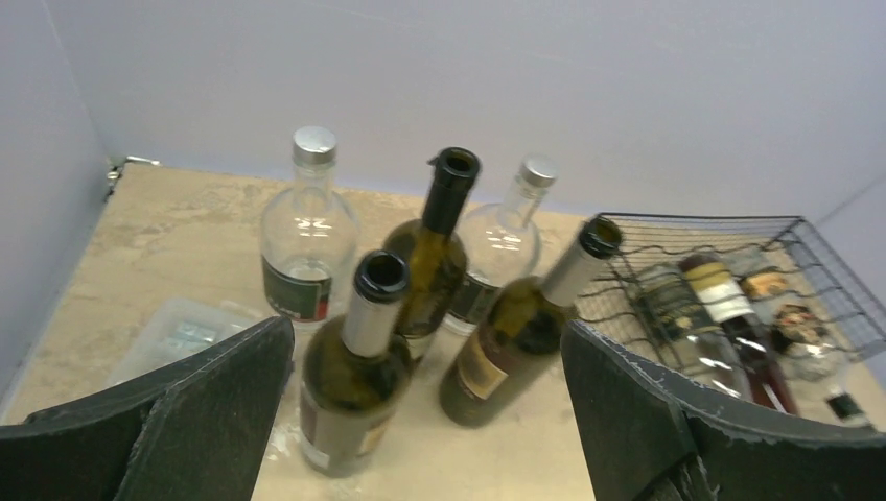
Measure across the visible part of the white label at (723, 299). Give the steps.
True span ≈ 4.9 cm
Opposite edges: (718, 284), (730, 318)
Span in pixels = √((730 - 718)² + (318 - 284)²) = 36 px
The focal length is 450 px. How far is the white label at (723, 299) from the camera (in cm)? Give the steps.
Distance = focal length · true span / span in pixels = 450 · 4.9 / 36 = 61.2 cm
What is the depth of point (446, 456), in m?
0.461
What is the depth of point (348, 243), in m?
0.426
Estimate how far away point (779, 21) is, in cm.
53.2
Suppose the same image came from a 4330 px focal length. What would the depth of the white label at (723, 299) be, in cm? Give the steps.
Distance = focal length · true span / span in pixels = 4330 · 4.9 / 36 = 589.4 cm
